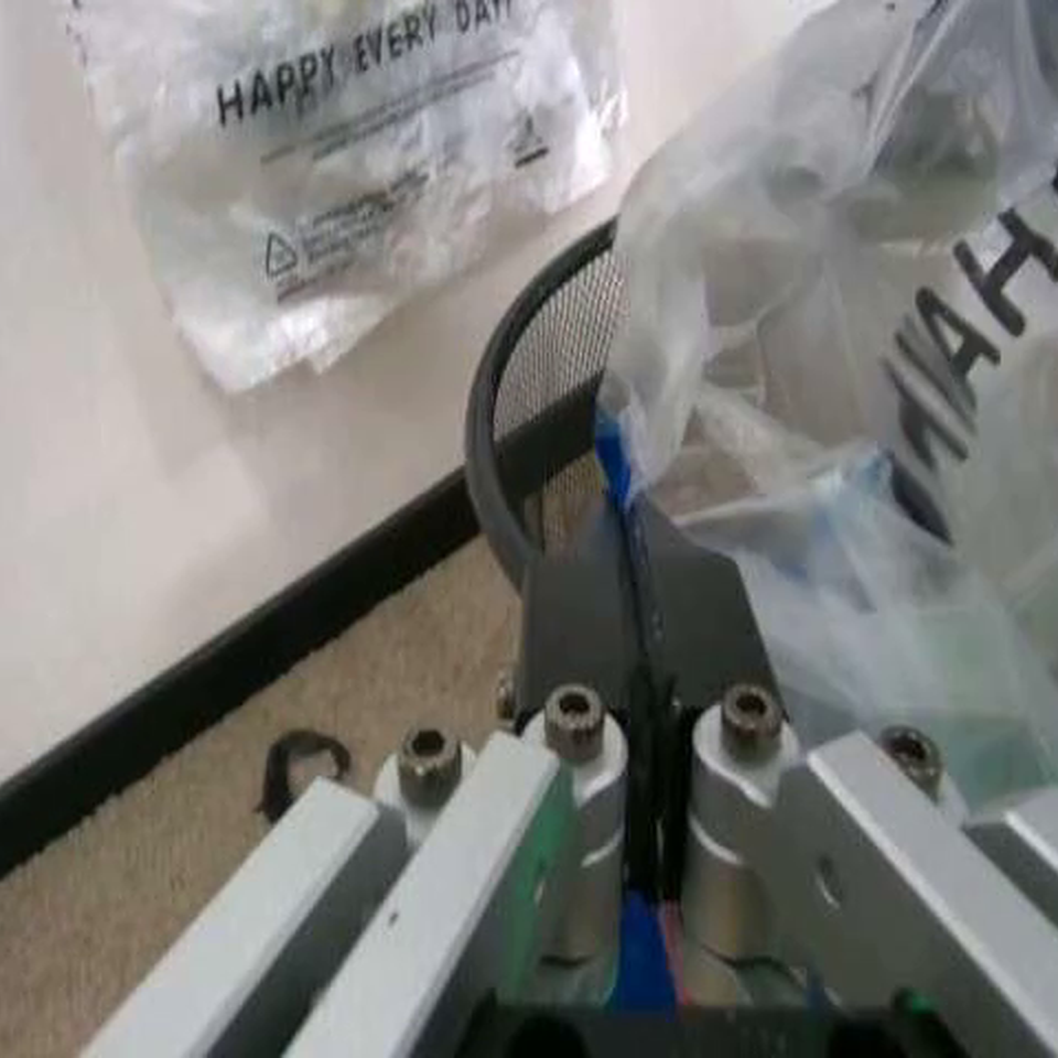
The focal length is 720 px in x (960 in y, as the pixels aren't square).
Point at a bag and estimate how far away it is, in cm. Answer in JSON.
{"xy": [322, 155], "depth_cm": 40.3}
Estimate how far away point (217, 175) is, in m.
0.38
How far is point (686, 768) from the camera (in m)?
0.10
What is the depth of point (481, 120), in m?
0.47
